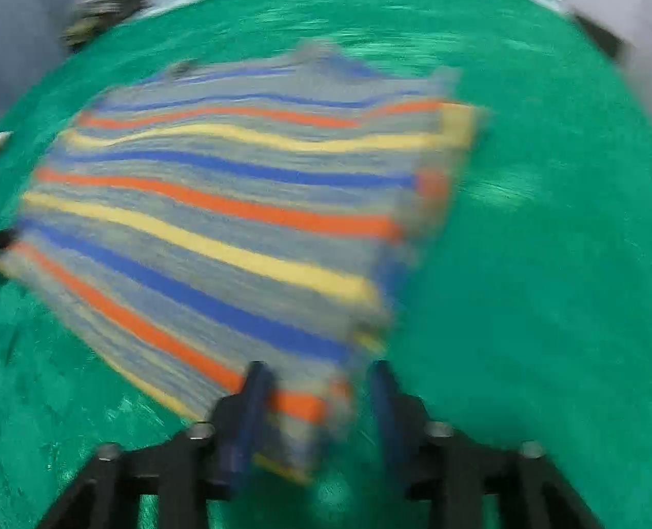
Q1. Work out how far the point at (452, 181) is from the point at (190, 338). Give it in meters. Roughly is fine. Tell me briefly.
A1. Somewhere around 0.14 m.

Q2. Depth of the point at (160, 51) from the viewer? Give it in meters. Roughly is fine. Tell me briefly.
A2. About 0.31 m from the camera.

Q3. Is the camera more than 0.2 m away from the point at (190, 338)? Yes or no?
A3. no

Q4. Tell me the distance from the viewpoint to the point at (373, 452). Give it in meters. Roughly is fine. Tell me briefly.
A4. About 0.10 m from the camera.

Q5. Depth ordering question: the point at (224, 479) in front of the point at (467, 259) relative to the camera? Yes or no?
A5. yes

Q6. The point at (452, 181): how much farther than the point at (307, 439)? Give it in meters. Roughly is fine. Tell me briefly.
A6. Something like 0.05 m.

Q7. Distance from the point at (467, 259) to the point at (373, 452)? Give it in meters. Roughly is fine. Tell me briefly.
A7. About 0.09 m apart.

